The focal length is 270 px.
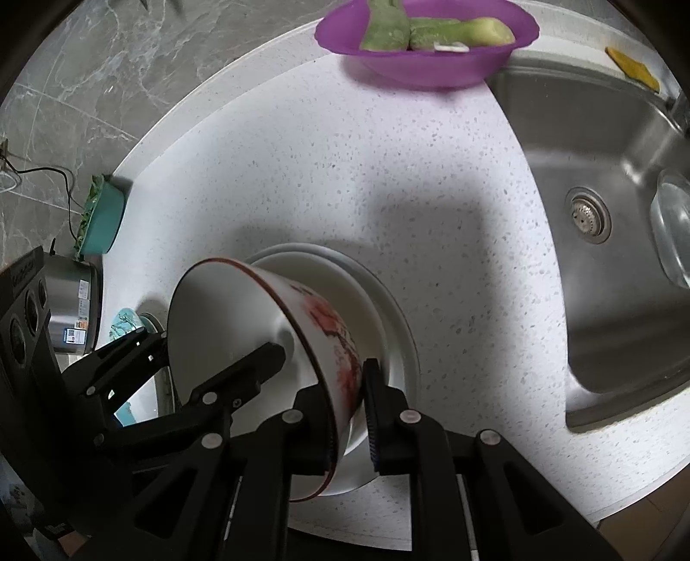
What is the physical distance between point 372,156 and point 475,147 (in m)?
0.09

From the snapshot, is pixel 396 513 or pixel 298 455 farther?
pixel 396 513

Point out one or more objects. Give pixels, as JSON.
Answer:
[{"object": "white bowl", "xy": [345, 294]}, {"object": "wide white plate", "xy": [401, 328]}]

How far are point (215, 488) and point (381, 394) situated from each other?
66 millimetres

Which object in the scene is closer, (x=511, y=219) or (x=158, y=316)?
(x=511, y=219)

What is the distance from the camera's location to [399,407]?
86mm

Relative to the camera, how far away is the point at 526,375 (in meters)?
0.14

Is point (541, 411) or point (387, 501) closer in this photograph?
point (541, 411)

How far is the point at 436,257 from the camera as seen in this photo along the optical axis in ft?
0.58

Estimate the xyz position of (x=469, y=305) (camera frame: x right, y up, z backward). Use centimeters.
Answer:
(8.5, -0.5, -16.6)

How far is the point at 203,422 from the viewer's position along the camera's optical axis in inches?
2.90

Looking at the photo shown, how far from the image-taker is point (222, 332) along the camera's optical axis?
0.468ft

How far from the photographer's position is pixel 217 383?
0.09 meters

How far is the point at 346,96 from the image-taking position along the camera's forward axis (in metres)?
0.23

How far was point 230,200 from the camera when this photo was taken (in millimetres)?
267

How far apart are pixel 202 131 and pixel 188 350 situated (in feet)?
1.32

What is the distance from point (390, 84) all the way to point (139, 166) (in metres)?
0.56

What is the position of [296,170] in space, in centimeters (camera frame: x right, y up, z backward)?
(-4.8, 12.8, -23.6)
